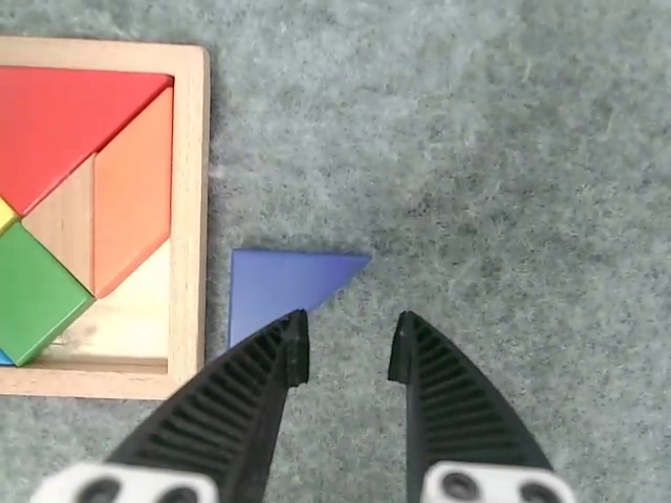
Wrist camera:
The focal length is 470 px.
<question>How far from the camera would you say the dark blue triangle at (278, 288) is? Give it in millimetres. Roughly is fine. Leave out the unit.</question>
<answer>163</answer>
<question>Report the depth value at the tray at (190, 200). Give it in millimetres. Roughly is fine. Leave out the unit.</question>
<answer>160</answer>
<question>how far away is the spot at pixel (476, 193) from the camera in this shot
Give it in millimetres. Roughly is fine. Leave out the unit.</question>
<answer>170</answer>
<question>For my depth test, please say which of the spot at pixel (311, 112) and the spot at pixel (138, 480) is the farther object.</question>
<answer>spot at pixel (311, 112)</answer>
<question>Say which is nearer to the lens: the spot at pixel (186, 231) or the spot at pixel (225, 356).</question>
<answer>spot at pixel (225, 356)</answer>
